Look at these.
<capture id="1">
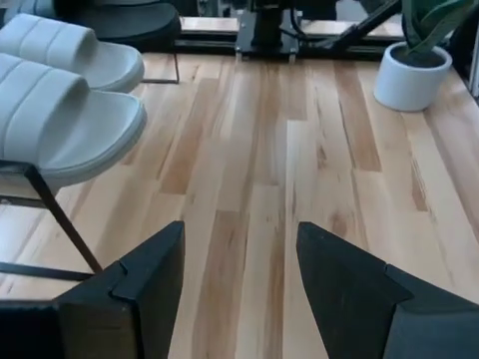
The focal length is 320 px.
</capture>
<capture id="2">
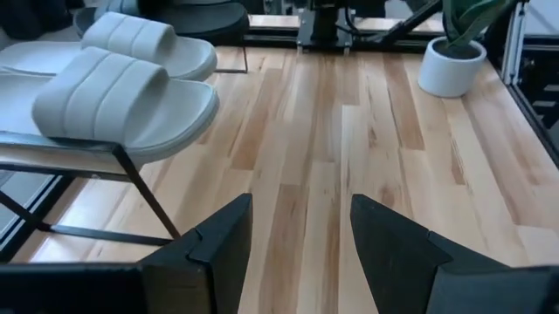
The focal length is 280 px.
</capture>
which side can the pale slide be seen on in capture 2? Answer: left
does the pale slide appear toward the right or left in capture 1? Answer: left
